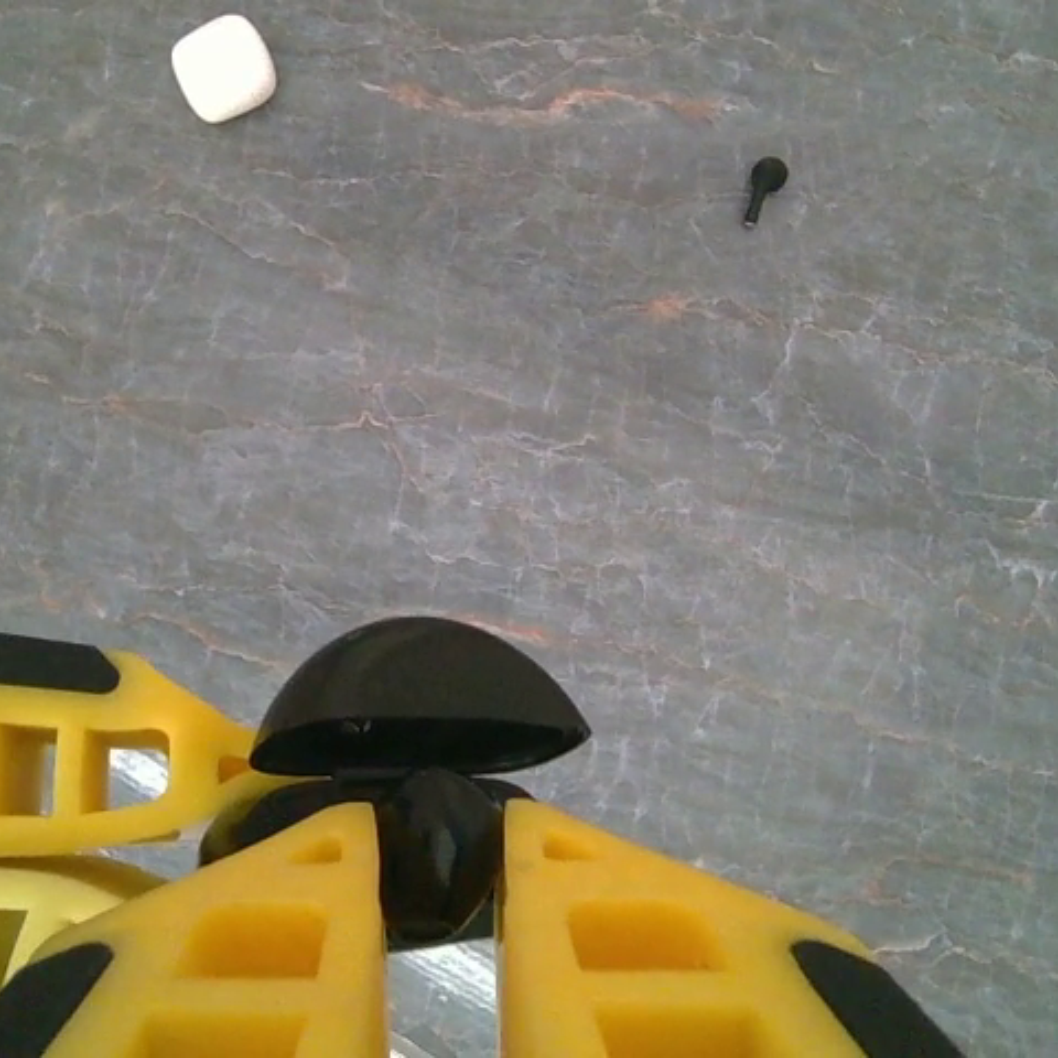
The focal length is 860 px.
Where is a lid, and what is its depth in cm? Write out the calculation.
Pixel: (408, 693)
Opposite edges: (276, 696), (567, 696)
Size in pixels = 567 − 276 = 291 px
Actual size ≈ 3.8 cm
Depth = focal length × actual size ÷ size in pixels = 860 × 3.8 ÷ 291 = 11.2 cm
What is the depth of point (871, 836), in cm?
38.9
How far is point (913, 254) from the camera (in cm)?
40.7
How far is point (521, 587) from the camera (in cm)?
40.6
